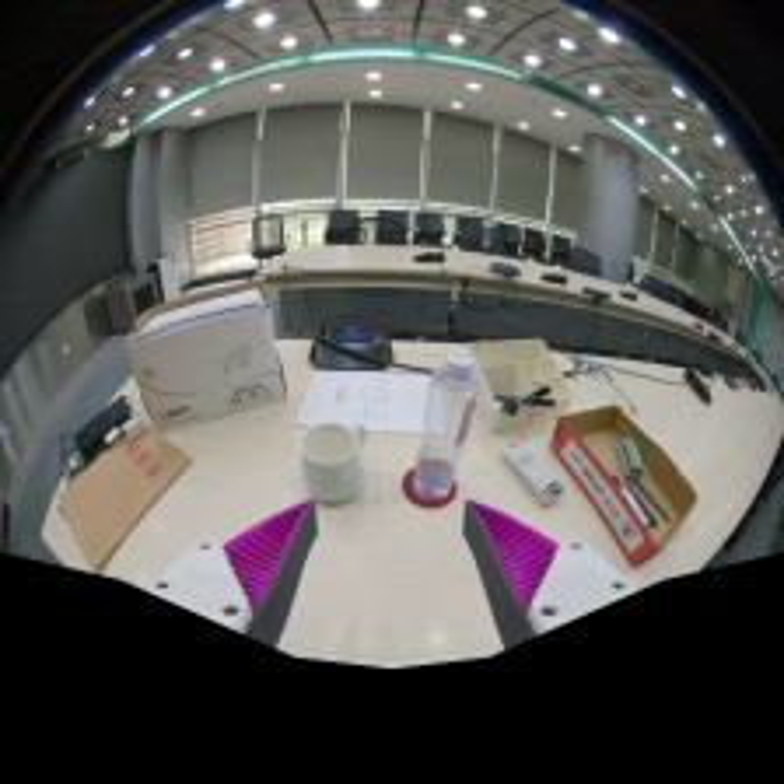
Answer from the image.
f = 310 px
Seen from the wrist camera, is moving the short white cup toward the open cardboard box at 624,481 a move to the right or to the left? right
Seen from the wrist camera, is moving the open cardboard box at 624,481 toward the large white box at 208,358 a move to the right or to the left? left
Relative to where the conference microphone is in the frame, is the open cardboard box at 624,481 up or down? down
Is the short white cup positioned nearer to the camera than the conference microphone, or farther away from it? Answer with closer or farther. closer
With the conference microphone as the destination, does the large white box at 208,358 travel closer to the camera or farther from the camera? farther
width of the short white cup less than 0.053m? no
